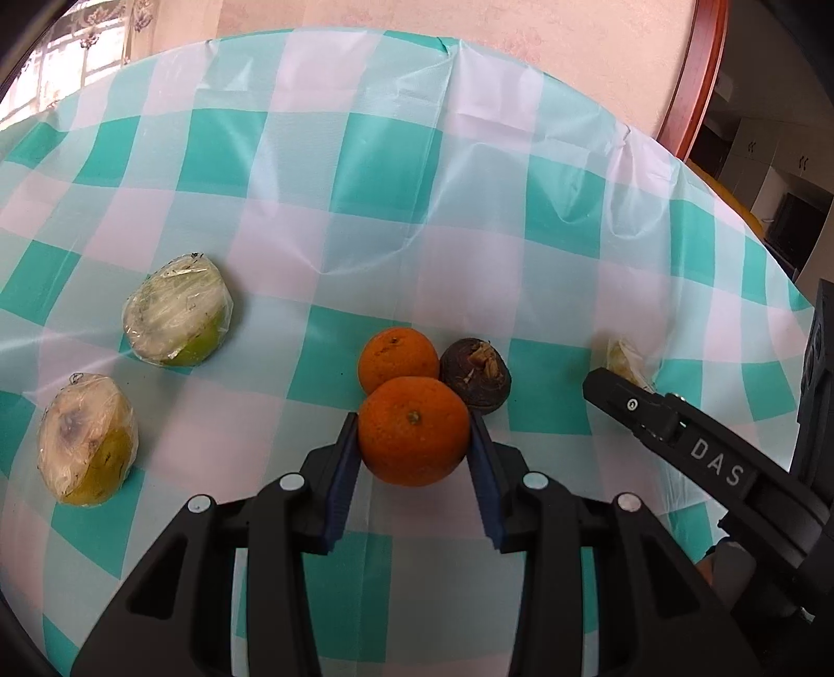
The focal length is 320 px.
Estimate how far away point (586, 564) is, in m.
0.10
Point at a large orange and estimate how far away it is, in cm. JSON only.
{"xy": [412, 422], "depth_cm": 9.8}
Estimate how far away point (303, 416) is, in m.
0.14
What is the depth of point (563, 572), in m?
0.04
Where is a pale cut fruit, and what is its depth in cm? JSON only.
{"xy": [178, 318], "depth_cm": 12.1}
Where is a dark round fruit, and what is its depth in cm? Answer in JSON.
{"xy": [473, 367], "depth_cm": 15.3}
